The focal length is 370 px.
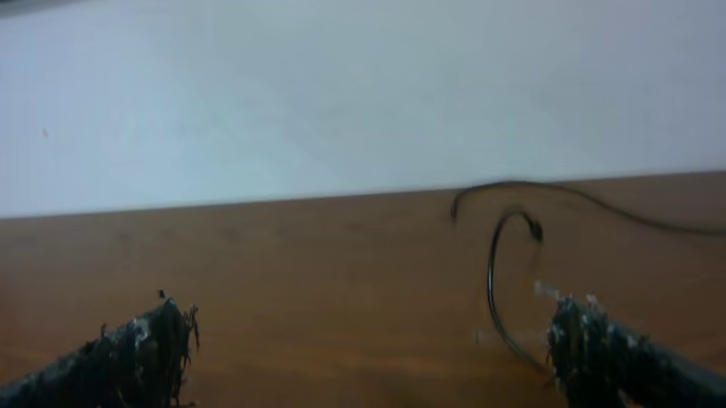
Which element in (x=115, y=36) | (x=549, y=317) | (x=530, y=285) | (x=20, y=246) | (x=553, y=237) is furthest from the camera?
(x=20, y=246)

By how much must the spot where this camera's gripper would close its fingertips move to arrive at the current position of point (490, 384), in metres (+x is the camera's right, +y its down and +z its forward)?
(0.103, 0.108, 0.192)

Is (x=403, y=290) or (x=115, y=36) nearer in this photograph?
(x=403, y=290)

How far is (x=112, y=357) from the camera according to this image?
6.9 cm

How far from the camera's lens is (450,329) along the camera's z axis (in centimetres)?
34.2

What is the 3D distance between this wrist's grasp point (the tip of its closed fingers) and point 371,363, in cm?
25.0

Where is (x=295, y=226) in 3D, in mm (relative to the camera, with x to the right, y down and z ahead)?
(-97, 37, 560)

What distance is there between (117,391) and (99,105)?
715mm

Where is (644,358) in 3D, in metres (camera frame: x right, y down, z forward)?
(0.051, 0.028, 0.065)

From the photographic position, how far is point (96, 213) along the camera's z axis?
2.374ft

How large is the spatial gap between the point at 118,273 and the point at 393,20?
0.519m

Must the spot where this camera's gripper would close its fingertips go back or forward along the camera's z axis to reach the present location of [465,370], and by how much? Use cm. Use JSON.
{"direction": "forward", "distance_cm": 20.6}

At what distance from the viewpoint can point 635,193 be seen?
50.4cm

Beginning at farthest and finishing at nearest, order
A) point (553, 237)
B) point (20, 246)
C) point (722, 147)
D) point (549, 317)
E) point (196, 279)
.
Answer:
point (20, 246) → point (722, 147) → point (196, 279) → point (553, 237) → point (549, 317)

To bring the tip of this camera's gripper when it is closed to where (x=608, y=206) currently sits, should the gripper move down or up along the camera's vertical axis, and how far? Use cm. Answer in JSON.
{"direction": "up", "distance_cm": 2.8}

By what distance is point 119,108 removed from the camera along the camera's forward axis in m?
0.624

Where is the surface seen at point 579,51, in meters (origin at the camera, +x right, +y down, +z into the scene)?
(0.291, -0.200, 0.484)

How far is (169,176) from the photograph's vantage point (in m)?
0.668

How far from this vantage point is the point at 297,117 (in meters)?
0.581

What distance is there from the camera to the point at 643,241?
1.352 ft

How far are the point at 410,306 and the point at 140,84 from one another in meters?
0.555

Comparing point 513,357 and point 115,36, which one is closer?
point 513,357

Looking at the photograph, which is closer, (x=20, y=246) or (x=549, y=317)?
(x=549, y=317)

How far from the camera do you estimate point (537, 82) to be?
20.00 inches

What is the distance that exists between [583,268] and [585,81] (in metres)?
0.270

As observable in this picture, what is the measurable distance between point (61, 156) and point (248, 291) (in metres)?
0.536

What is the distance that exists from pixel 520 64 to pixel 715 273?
323mm
